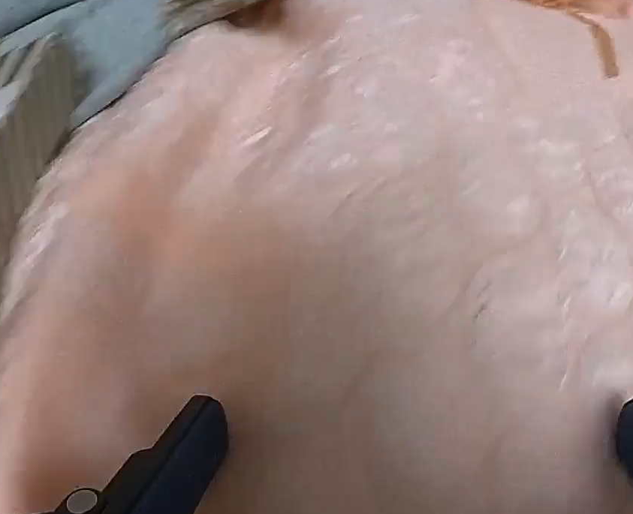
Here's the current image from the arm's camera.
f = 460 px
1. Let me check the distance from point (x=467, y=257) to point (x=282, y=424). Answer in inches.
Roughly 2.7 in.
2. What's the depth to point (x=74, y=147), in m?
The camera is 0.195 m from point (x=74, y=147).
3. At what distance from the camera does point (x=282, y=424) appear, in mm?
112 mm, roughly.
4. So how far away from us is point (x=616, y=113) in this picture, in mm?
Depth: 146 mm.
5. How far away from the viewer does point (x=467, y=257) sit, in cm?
12.7 cm from the camera.
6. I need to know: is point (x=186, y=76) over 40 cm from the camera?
no
